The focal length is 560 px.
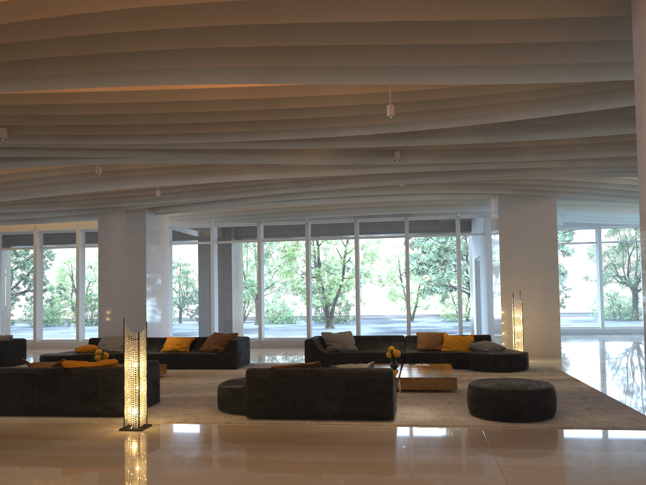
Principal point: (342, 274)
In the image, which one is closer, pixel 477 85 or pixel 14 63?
pixel 14 63

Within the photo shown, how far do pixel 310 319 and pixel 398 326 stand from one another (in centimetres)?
244

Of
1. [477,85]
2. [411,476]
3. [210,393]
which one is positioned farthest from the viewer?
[210,393]

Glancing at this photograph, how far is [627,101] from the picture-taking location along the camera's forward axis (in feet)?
21.0

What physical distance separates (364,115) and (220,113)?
6.13 feet

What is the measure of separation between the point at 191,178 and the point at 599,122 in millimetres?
6832

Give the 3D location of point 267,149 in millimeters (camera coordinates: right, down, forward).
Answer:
(-1156, -1916, 8596)

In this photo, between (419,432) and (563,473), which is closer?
(563,473)

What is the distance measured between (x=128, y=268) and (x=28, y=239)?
5.48 meters

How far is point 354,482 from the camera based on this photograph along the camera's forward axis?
417 cm

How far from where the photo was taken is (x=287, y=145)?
26.2ft

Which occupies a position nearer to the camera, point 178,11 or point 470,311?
point 178,11

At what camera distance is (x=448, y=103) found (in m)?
6.86

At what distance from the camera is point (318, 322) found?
15.7m

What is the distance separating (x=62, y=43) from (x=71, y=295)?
13.0 m

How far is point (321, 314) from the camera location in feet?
51.3

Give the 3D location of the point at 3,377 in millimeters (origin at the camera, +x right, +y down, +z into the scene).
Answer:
(-4087, 1235, 6747)

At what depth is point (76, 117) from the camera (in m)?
7.26

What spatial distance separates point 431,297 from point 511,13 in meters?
10.9

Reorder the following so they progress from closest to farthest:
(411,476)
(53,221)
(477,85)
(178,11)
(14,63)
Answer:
(411,476), (178,11), (14,63), (477,85), (53,221)

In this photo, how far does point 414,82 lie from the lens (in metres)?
5.63

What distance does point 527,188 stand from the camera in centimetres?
1186

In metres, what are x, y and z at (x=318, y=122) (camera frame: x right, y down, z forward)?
(-0.31, -1.98, 7.29)
